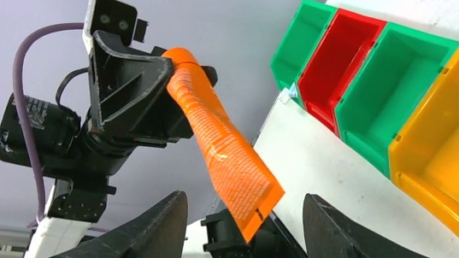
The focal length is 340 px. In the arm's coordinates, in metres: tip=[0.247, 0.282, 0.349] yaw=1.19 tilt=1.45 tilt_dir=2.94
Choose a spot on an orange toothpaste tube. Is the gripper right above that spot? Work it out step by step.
Orange toothpaste tube: at (249, 189)
Where the gripper would land: right of the image
Offset right in the image: about -0.016 m
Offset up in the image: about 0.014 m
Image right, in the arm's axes = (cos(yaw), sin(yaw)) = (cos(1.19), sin(1.19)) = (0.372, 0.928)
Image up, in the arm's axes = (-sin(yaw), cos(yaw)) = (-0.928, 0.372)
Move = offset right * image right + offset up * image up = -0.016 * (0.372, 0.928) + 0.014 * (-0.928, 0.372) = (-0.019, -0.010) m
Goal = tip + move = (0.247, 0.282) + (-0.019, -0.010) = (0.228, 0.272) m
Length of the move = sqrt((-0.019)^2 + (-0.010)^2) = 0.021 m
Lined up (within 0.02 m)? 0.021 >= 0.02, so no
